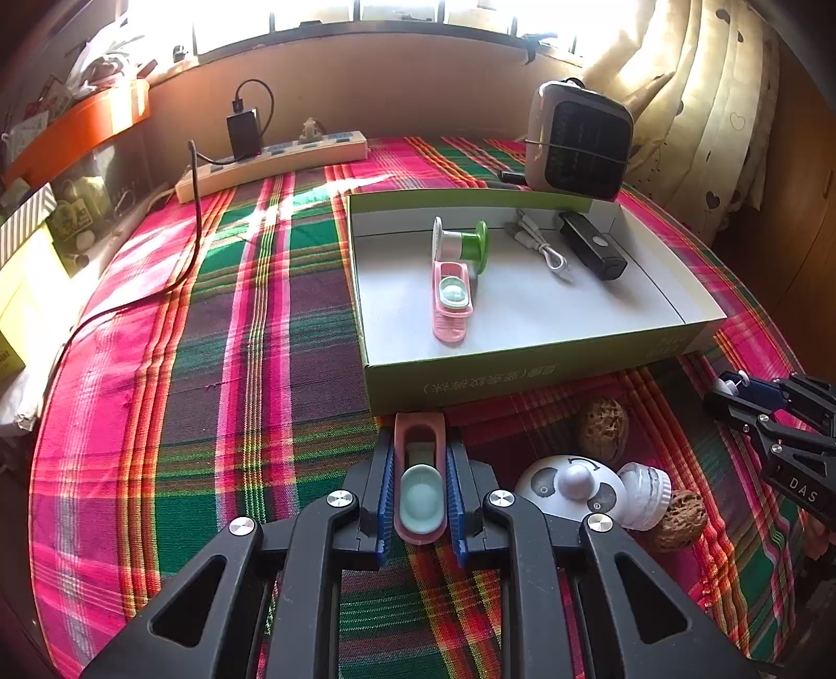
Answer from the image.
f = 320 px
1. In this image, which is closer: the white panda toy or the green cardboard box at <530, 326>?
It's the white panda toy.
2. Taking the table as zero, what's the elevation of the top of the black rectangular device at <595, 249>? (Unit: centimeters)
Its top is 2.5 centimetres up.
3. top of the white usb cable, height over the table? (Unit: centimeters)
Its top is 1.8 centimetres up.
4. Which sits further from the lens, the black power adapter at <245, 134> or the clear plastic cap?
The black power adapter is deeper.
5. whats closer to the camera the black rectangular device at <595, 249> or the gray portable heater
Should be the black rectangular device.
